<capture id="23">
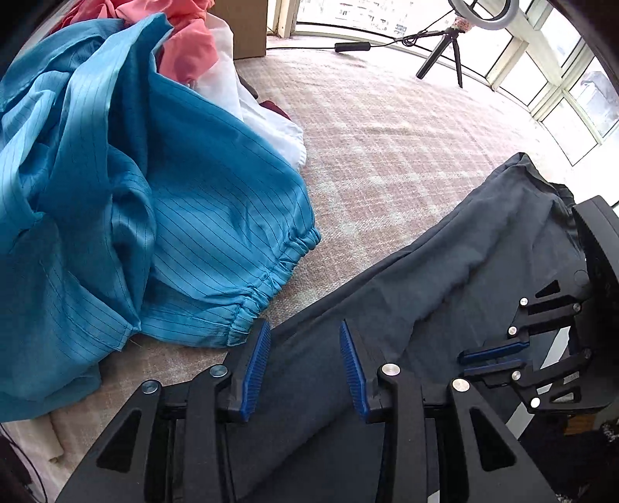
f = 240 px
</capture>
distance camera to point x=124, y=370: 133 mm
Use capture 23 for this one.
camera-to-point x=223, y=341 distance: 151 mm
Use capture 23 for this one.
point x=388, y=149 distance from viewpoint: 285 mm
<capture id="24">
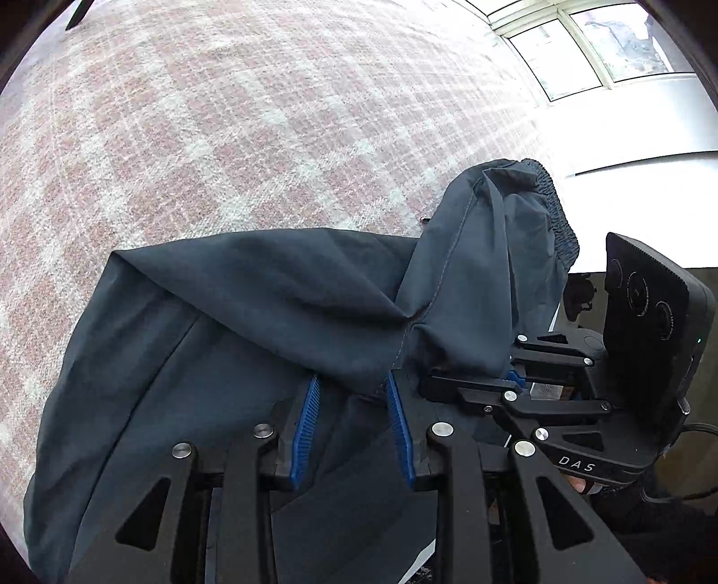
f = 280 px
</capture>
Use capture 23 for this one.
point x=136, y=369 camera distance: 136 mm
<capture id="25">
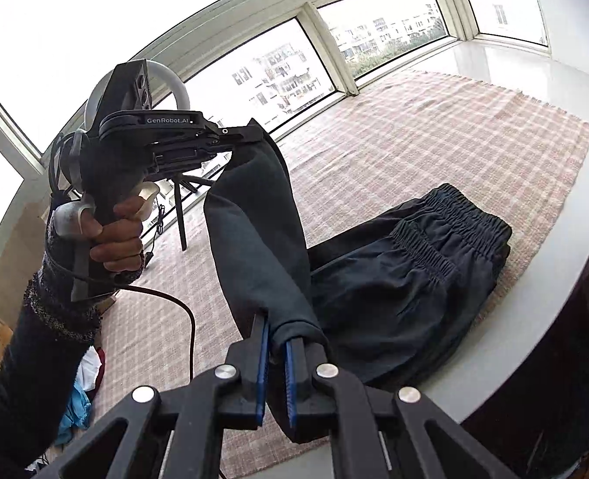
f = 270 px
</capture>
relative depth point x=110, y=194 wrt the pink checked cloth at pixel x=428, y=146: -301 mm
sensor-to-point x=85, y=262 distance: 162 mm
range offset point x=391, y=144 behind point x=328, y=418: 464 mm
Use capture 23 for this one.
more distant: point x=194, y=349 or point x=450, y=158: Point x=450, y=158
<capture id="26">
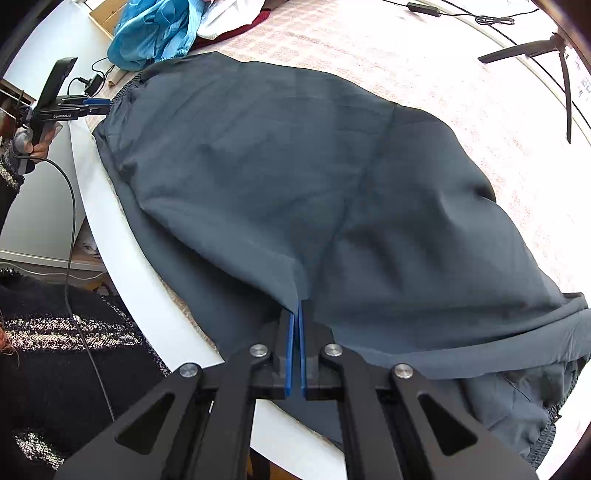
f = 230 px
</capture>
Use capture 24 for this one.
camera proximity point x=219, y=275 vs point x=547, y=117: Point x=219, y=275
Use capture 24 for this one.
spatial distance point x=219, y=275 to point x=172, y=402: 58 mm
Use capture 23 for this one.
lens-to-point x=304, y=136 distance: 253 mm
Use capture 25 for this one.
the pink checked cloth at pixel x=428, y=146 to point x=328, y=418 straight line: 539 mm
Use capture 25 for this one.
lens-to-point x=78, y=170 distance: 139 mm
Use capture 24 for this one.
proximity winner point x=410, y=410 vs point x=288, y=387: Point x=410, y=410
